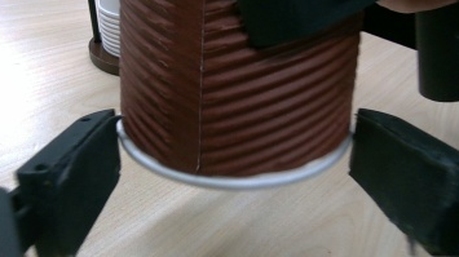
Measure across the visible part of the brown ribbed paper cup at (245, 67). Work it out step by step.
Physical size ≈ 7.0 cm
Opposite edges: (121, 66), (355, 68)
Size in the image = √((355 - 121)² + (68 - 66)²) = 234 px
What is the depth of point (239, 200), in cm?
17.6
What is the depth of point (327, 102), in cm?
7.6
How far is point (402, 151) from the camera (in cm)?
7.3
